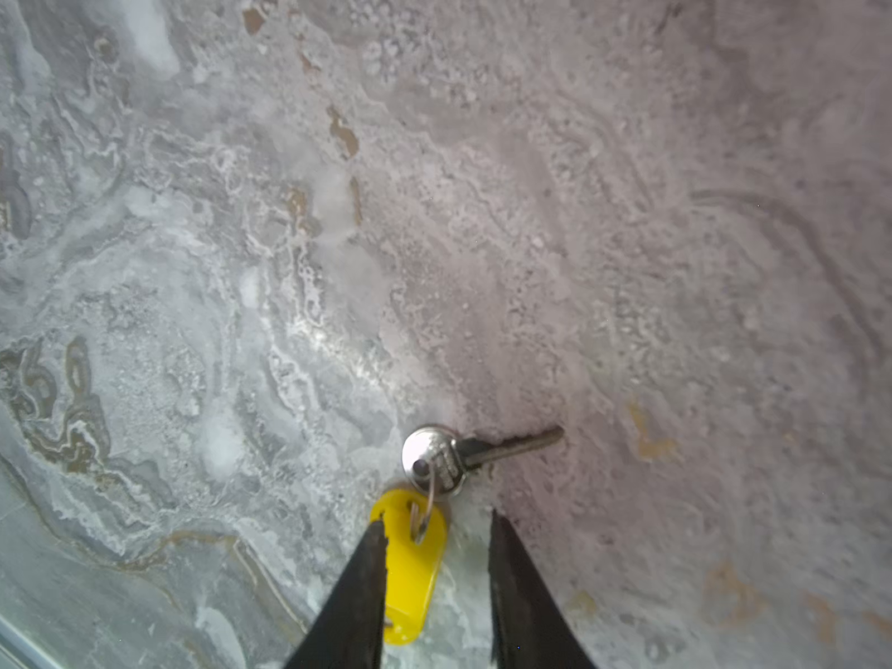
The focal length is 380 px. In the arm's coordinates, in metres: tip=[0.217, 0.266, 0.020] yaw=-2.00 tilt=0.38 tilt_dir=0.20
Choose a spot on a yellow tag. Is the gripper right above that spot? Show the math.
Yellow tag: at (412, 573)
Going straight down, the gripper lands at: (437, 524)
Error right in the image ≈ -0.005 m
Error up in the image ≈ -0.010 m
Image right, in the arm's axes = (cos(yaw), sin(yaw)) = (cos(-2.00), sin(-2.00)) = (-0.416, -0.909)
Image up, in the arm's axes = (-sin(yaw), cos(yaw)) = (0.909, -0.416)
Move = error right × image right + error up × image up = -0.005 × (-0.416, -0.909) + (-0.010) × (0.909, -0.416) = (-0.007, 0.009) m
Target = tip + move = (0.217, 0.266) + (-0.007, 0.009) = (0.210, 0.275) m
Length of the move = √((-0.007)² + 0.009²) = 0.011 m
Lined up (within 0.02 m)? 0.011 < 0.02, so yes
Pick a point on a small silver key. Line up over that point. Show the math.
Small silver key: at (434, 457)
Going straight down, the gripper lands at: (437, 524)
Error right in the image ≈ -0.001 m
Error up in the image ≈ 0.017 m
Image right, in the arm's axes = (cos(yaw), sin(yaw)) = (cos(-2.00), sin(-2.00)) = (-0.416, -0.909)
Image up, in the arm's axes = (-sin(yaw), cos(yaw)) = (0.909, -0.416)
Move = error right × image right + error up × image up = -0.001 × (-0.416, -0.909) + 0.017 × (0.909, -0.416) = (0.016, -0.006) m
Target = tip + move = (0.217, 0.266) + (0.016, -0.006) = (0.233, 0.260) m
Length of the move = √(0.016² + (-0.006)²) = 0.017 m
Lined up before the move (within 0.02 m)? 0.017 < 0.02, so yes
